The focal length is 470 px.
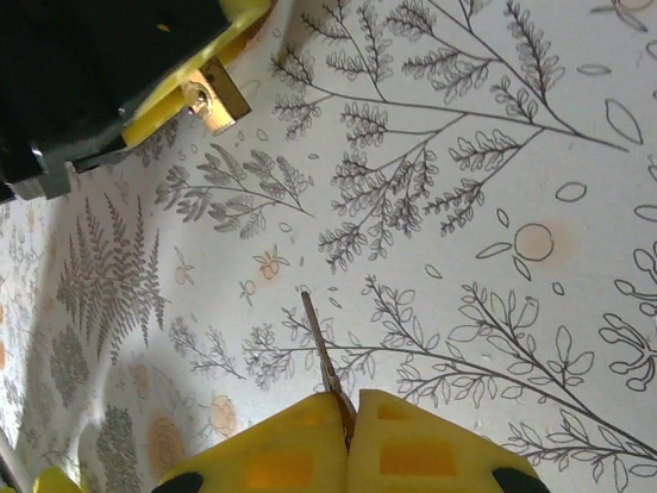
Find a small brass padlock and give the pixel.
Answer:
[213, 95]

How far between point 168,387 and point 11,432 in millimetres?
305

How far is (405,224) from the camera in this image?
13.1 centimetres

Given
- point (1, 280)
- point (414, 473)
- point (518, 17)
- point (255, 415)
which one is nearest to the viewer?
point (414, 473)

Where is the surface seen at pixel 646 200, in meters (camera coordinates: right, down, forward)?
(0.064, -0.009, 0.091)

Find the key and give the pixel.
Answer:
[323,351]

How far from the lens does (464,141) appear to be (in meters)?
0.118

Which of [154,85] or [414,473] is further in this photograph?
[154,85]

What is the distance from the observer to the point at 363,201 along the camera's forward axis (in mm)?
141

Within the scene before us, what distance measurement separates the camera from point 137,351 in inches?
9.74

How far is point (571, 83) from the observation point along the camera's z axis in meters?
0.100

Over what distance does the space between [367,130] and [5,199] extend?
112mm

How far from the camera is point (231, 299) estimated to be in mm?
189

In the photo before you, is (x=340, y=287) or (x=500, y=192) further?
(x=340, y=287)

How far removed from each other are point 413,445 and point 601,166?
0.231 ft

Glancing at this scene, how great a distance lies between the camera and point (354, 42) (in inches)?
5.65

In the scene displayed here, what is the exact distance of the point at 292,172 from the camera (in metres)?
0.163

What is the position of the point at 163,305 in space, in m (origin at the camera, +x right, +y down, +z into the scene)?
(-0.080, 0.029, 0.228)

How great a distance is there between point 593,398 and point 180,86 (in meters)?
0.148
